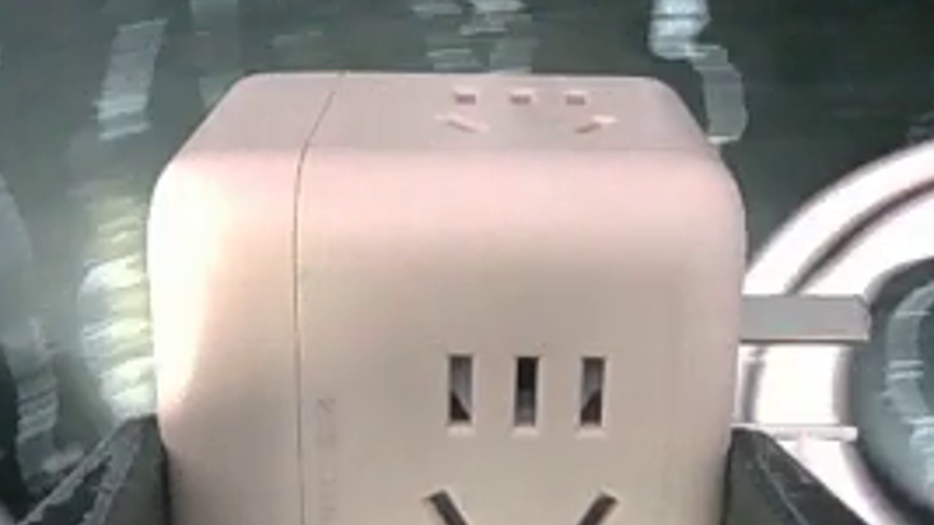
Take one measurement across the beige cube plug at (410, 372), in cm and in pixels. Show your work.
Actual size ≈ 5.5 cm
Opposite edges: (159, 368), (733, 379)
Size in the image = sqrt((733 - 159)^2 + (379 - 368)^2) = 574 px
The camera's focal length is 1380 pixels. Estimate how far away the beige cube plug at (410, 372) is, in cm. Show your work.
Depth = focal length * actual size / size in the image = 1380 * 5.5 / 574 = 13.2 cm
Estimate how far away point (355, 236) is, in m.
0.13
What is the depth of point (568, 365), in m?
0.13
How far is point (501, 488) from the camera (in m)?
0.13
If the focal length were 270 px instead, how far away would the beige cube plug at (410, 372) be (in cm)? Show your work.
Depth = focal length * actual size / size in the image = 270 * 5.5 / 574 = 2.6 cm
